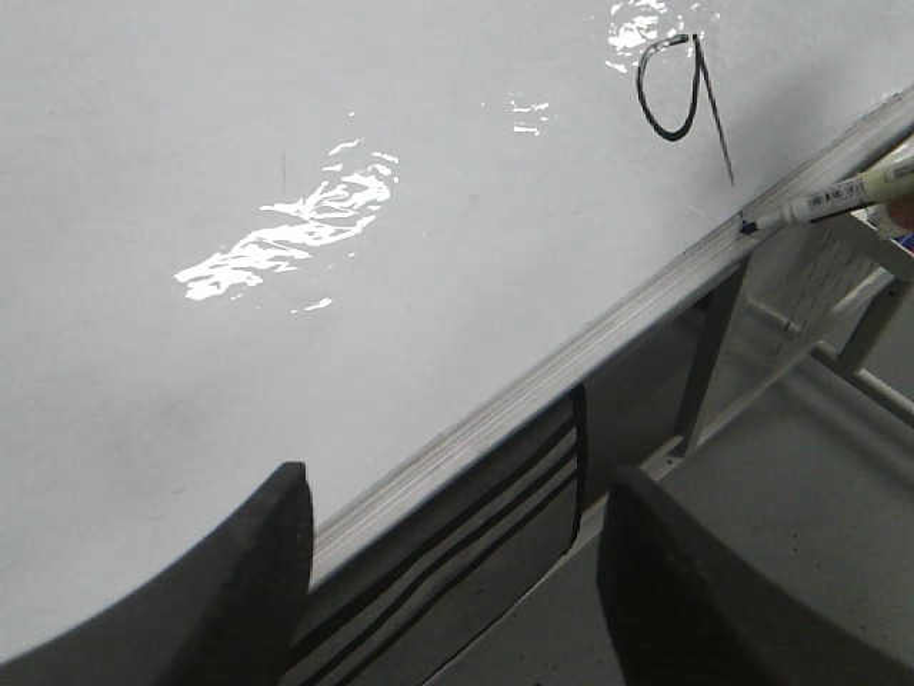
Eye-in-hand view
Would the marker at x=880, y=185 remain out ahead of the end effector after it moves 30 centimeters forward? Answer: Nope
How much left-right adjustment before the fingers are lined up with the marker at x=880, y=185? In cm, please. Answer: right 18.7
